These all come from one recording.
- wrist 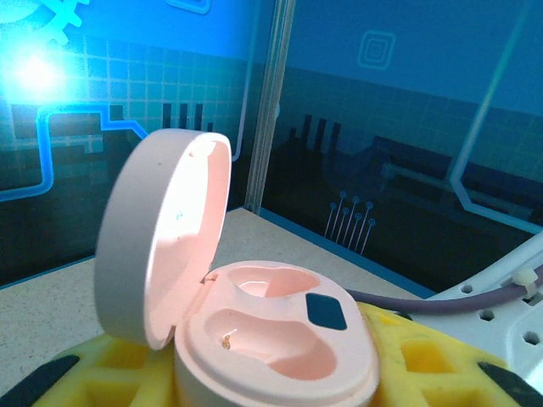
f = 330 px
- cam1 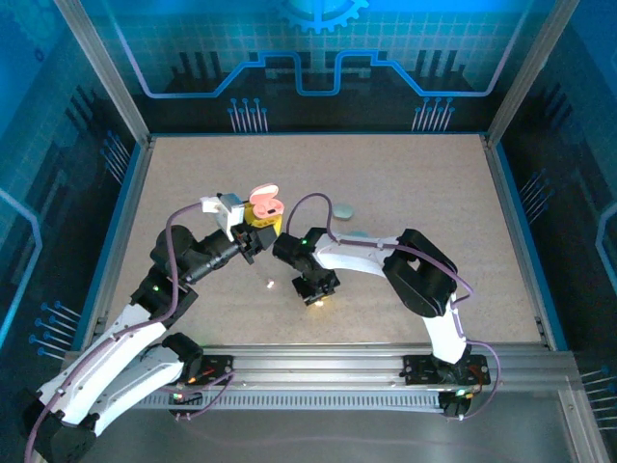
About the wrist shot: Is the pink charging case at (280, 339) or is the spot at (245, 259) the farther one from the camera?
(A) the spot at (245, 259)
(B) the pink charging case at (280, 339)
A

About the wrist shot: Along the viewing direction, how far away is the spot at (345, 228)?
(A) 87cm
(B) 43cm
A

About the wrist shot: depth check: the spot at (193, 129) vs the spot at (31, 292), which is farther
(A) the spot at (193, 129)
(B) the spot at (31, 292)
A

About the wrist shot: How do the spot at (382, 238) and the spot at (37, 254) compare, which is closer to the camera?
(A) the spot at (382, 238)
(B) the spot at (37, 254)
B

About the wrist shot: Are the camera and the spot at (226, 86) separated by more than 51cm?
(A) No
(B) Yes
B

